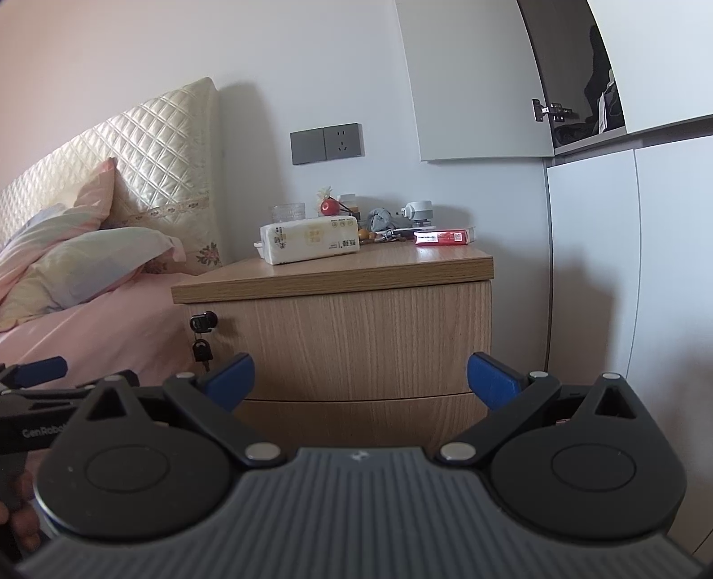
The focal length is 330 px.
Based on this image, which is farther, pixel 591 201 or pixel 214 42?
pixel 214 42

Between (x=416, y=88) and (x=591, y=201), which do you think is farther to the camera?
(x=416, y=88)

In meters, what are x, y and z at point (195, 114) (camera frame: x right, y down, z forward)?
(-0.404, -0.433, 0.679)

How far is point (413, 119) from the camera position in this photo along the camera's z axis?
73.6 cm

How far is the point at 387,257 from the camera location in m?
0.42

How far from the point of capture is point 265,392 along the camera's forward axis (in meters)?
0.42

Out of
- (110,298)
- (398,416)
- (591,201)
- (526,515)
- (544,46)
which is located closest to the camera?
(526,515)

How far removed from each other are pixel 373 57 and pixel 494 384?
2.841 feet

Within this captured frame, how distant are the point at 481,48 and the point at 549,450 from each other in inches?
36.11

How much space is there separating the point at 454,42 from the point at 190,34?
31.15 inches

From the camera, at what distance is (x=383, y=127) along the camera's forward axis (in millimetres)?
748

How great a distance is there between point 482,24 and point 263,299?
2.822ft

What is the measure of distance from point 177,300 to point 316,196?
49.2 cm

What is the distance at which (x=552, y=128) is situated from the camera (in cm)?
66.6

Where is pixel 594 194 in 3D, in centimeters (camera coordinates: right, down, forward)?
(47.7, -18.4, 52.3)

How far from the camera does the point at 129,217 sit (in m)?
0.70

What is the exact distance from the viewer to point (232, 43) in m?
0.71

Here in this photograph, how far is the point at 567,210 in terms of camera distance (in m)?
0.65

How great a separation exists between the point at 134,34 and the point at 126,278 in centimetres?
96.3

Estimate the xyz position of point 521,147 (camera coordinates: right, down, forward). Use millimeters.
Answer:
(408, -346, 697)

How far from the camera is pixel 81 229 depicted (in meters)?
0.56

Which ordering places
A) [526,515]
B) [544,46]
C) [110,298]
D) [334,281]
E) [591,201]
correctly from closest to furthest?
[526,515]
[334,281]
[110,298]
[591,201]
[544,46]
